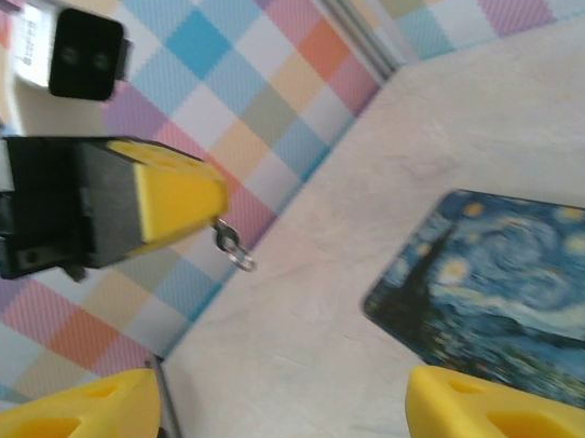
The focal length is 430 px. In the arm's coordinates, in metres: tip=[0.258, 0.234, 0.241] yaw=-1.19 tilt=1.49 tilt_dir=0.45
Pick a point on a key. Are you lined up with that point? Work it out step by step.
Key: pixel (231, 245)
Where the gripper would land if lowered vertically: below the image
Offset right in the image: about -0.041 m
Offset up in the image: about 0.108 m
Image right, in the arm's axes = (cos(yaw), sin(yaw)) = (cos(-1.19), sin(-1.19)) = (0.372, -0.928)
Image up, in the arm's axes = (-sin(yaw), cos(yaw)) = (0.928, 0.372)
Move = offset right * image right + offset up * image up = -0.041 * (0.372, -0.928) + 0.108 * (0.928, 0.372) = (0.085, 0.078) m
Goal = tip + move = (0.258, 0.234) + (0.085, 0.078) = (0.343, 0.312) m
Length of the move = sqrt(0.085^2 + 0.078^2) = 0.115 m
Lined up (within 0.02 m)? 0.115 >= 0.02, so no
